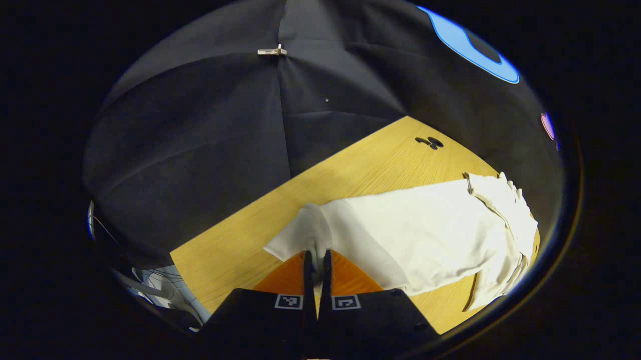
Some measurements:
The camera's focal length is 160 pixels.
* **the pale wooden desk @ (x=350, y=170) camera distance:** 27 centimeters
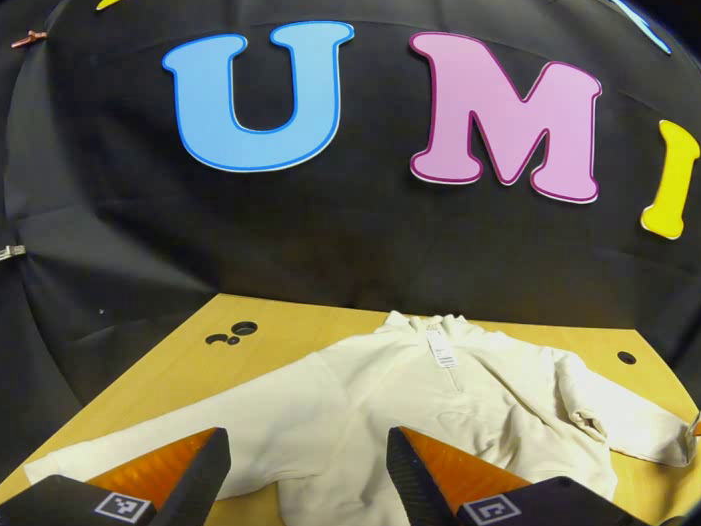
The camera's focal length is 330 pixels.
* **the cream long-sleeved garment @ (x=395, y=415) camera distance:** 39 centimeters
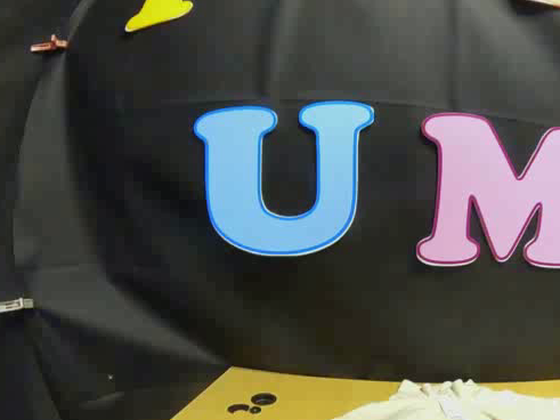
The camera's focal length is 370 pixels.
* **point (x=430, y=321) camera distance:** 63 centimeters
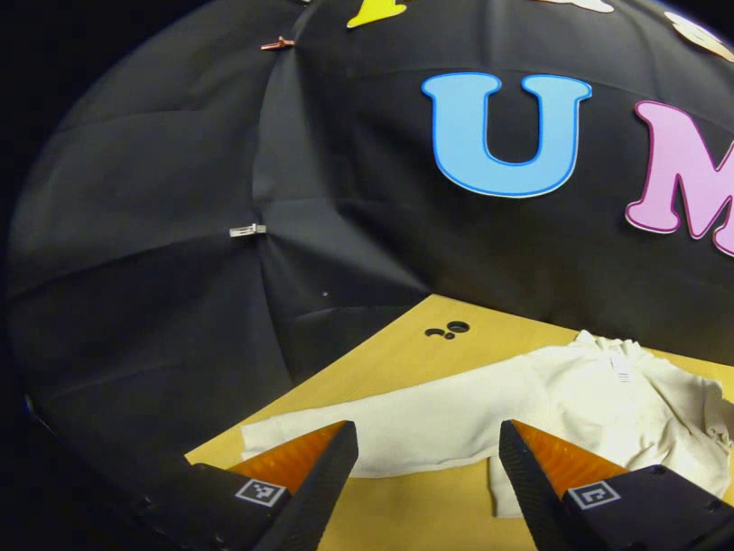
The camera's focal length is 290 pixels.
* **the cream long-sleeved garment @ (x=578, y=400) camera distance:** 34 centimeters
